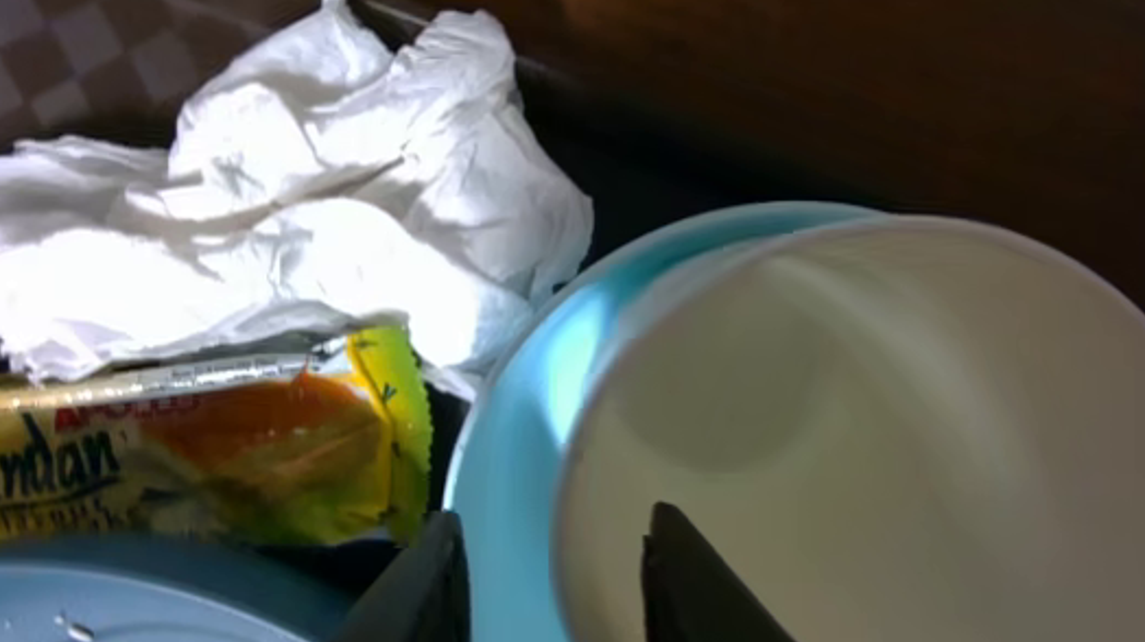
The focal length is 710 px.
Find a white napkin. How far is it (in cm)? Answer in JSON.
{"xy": [357, 195], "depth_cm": 13.1}
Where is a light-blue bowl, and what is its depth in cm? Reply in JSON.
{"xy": [508, 461], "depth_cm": 12.3}
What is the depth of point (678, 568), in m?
0.067
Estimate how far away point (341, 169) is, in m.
0.129
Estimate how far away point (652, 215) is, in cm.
16.5
